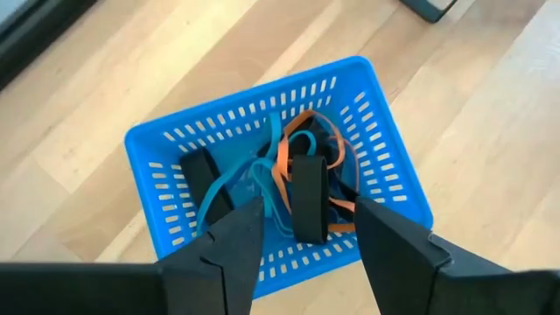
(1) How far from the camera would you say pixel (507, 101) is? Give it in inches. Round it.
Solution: Roughly 9 in.
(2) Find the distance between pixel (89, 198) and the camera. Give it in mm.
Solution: Around 211 mm.
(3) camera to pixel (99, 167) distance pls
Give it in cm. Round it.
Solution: About 21 cm from the camera.
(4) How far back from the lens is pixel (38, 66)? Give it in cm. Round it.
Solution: 22 cm from the camera.
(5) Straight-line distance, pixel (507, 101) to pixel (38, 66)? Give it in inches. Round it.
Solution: 15 in or so.
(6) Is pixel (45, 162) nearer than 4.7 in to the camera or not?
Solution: no
